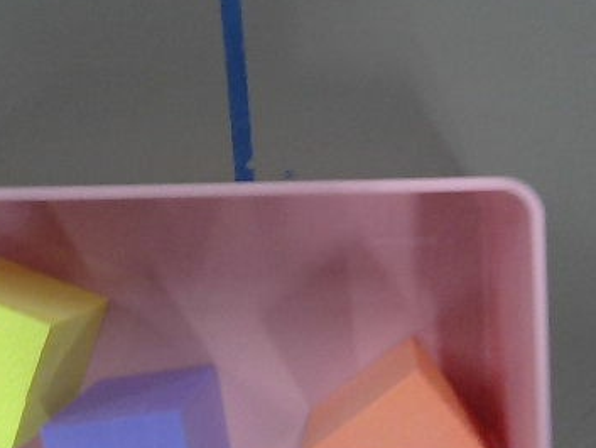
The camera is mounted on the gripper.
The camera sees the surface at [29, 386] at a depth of 34 centimeters.
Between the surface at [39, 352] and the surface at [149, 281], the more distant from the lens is the surface at [149, 281].
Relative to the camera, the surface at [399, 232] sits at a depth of 37 centimeters.
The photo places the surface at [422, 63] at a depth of 36 centimeters.
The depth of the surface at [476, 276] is 37 centimeters.
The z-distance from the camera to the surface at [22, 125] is 40 centimeters.
